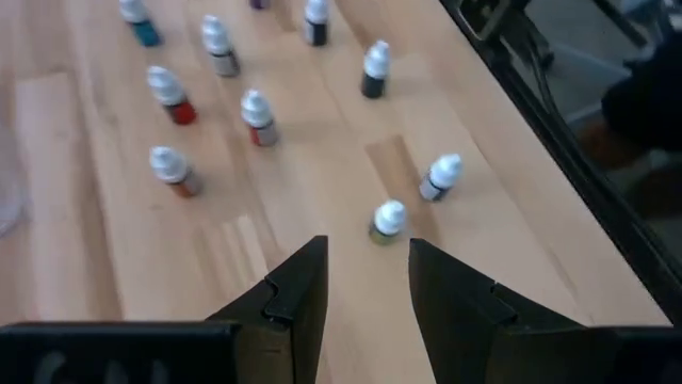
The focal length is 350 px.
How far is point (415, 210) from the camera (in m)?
0.24
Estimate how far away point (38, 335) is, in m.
0.03
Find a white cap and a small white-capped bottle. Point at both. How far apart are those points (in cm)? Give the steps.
White cap: pixel (389, 214), depth ≈ 19.3 cm
Small white-capped bottle: pixel (441, 177), depth ≈ 21.2 cm
Gap in the image plane ≈ 4.1 cm
Depth gap = 21.2 - 19.3 = 1.9 cm
Distance = √(gap in the image plane² + depth gap²) = √(4.1² + 1.9²) = 4.5 cm
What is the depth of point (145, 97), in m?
0.26
